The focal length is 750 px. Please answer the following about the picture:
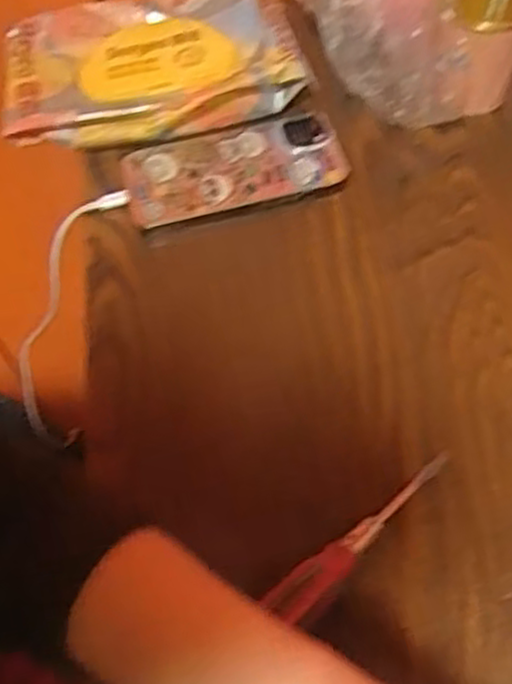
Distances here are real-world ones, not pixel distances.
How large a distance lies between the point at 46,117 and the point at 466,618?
429 millimetres

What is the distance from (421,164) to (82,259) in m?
0.243

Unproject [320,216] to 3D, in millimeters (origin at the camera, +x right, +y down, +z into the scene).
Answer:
(44, -84, 512)

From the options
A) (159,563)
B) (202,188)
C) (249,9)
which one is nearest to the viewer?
(159,563)

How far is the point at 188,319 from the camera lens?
1.546 feet

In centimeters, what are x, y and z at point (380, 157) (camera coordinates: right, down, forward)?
(9.0, -13.1, 54.2)

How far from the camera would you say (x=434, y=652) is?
0.344m

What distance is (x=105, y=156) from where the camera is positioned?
590mm

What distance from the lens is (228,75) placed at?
54.6 cm

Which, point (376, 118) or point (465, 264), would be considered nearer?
point (465, 264)

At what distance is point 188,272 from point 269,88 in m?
0.156

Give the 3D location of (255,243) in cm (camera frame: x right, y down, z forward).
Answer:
(0.0, -6.5, 50.8)

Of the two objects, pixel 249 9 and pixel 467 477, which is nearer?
pixel 467 477

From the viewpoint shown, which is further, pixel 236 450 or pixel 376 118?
pixel 376 118

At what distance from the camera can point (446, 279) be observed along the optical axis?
1.549 feet

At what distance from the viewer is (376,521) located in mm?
373

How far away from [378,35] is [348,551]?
374mm

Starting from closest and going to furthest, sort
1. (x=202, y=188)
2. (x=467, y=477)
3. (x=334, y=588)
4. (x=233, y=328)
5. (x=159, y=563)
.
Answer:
1. (x=159, y=563)
2. (x=334, y=588)
3. (x=467, y=477)
4. (x=233, y=328)
5. (x=202, y=188)

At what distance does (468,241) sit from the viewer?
48.5 cm

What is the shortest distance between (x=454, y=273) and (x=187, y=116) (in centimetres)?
22.1

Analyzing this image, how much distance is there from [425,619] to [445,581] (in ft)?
0.069

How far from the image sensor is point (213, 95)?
0.544 metres

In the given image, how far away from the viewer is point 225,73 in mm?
546
